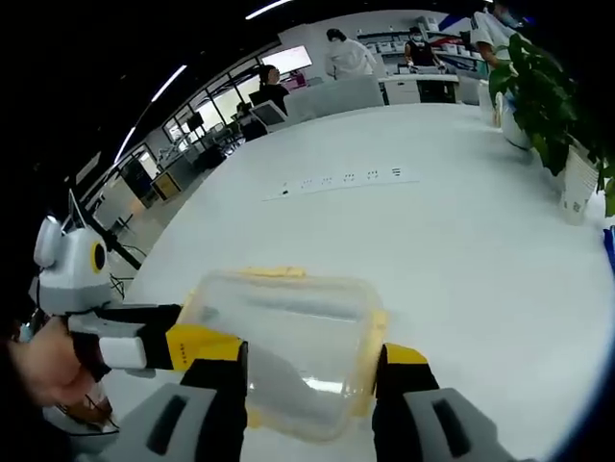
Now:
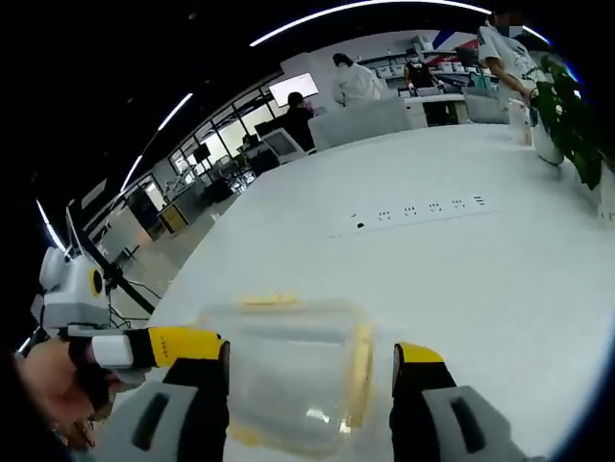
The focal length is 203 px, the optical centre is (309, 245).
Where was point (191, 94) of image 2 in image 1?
[185, 66]
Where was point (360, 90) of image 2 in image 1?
[351, 65]
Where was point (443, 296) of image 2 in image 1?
[318, 249]
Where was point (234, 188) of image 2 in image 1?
[228, 154]
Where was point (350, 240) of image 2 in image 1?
[275, 204]
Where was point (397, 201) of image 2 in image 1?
[323, 173]
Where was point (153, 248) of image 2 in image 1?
[146, 216]
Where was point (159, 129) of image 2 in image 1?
[152, 100]
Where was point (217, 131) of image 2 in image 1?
[212, 99]
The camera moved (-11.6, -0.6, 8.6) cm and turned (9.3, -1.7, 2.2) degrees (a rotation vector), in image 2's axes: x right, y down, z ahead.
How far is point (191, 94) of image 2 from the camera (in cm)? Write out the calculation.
Same point in image 1: (185, 66)
Lens distortion: too large to triangulate
Depth by eye ≈ 268.7 cm
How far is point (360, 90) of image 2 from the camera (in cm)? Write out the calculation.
Same point in image 1: (351, 65)
Lens distortion: too large to triangulate
Depth by eye ≈ 149.0 cm
